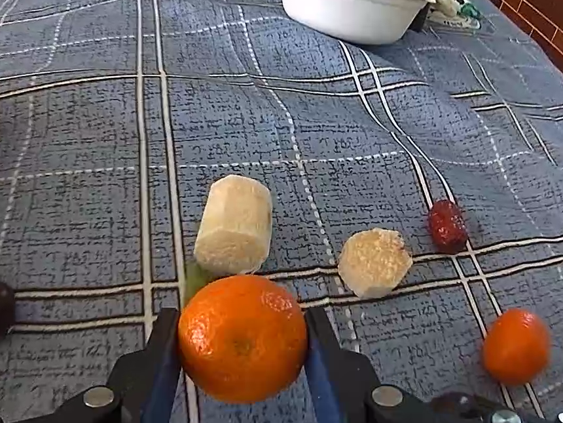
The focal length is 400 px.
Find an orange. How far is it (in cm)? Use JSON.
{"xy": [243, 330], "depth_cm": 10.3}
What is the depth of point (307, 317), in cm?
11.3
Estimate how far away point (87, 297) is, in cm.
15.7
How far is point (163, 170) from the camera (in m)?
0.20
